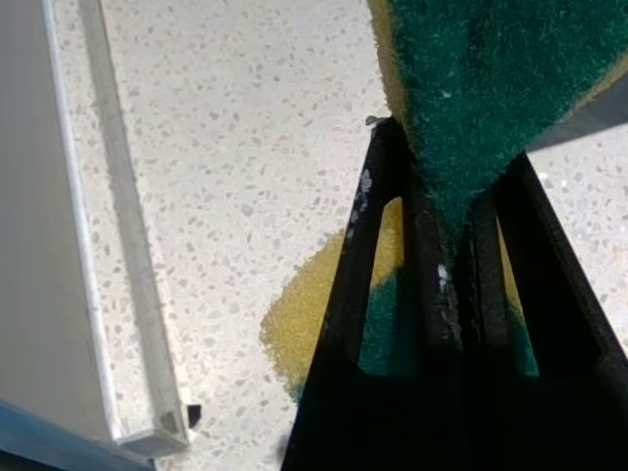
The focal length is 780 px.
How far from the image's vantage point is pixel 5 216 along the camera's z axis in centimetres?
23.1

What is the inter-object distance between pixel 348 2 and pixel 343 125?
0.237 feet

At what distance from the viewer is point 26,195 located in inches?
10.06

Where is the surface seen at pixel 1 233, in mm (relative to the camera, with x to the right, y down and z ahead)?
(-88, -1, 226)

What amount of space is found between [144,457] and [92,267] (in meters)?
0.071

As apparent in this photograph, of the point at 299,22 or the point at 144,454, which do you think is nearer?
the point at 144,454

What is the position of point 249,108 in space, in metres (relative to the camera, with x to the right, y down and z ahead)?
(-0.031, -0.061, 0.369)

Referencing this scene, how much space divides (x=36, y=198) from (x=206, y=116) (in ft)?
0.397

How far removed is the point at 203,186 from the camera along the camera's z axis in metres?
0.355

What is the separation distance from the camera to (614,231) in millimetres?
327

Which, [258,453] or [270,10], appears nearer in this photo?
[258,453]

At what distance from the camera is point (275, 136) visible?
1.191 feet

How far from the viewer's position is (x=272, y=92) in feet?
1.219

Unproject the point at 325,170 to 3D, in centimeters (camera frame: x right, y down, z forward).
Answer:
(0.5, -3.0, 35.4)

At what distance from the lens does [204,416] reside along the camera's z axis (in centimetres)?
31.6

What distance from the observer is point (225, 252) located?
343 mm

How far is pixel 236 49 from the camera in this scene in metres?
0.382

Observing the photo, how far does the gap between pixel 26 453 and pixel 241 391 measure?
0.099 m

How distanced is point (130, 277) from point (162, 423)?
5.5 centimetres

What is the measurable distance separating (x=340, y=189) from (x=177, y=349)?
9.7cm
